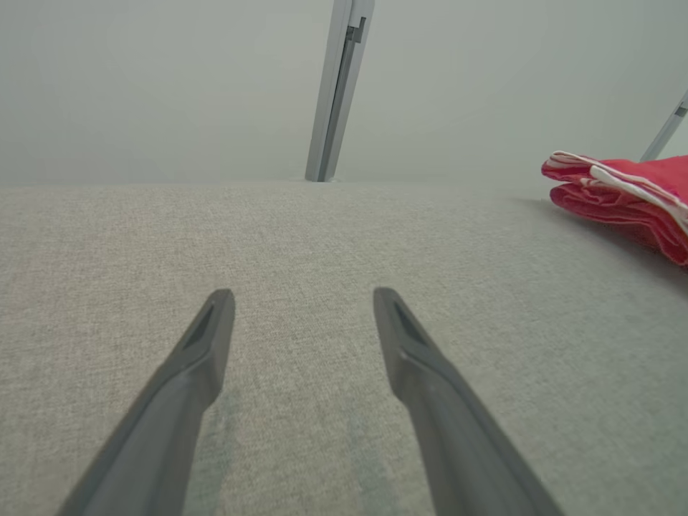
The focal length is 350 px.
Operator: Distance of the surface at column 271, row 322 from the lens?
[a] 168 millimetres
[b] 450 millimetres
[c] 275 millimetres
Robot: a
Operator: Distance of the surface at column 524, row 311 from the lens?
[a] 349 millimetres
[b] 139 millimetres
[c] 221 millimetres
[d] 553 millimetres
Robot: c
Operator: Distance of the surface at column 184, row 72 from the lens?
[a] 732 millimetres
[b] 1755 millimetres
[c] 472 millimetres
[d] 1133 millimetres
Robot: c
Operator: Distance of the surface at column 290, row 211 from the lens?
[a] 62 millimetres
[b] 166 millimetres
[c] 270 millimetres
[d] 102 millimetres
Robot: c
Operator: Distance of the surface at column 279, row 307 from the lens?
[a] 177 millimetres
[b] 44 millimetres
[c] 70 millimetres
[d] 112 millimetres
Robot: a
Operator: Distance of the surface at column 161, row 459 from the lens?
[a] 60 millimetres
[b] 88 millimetres
Robot: a
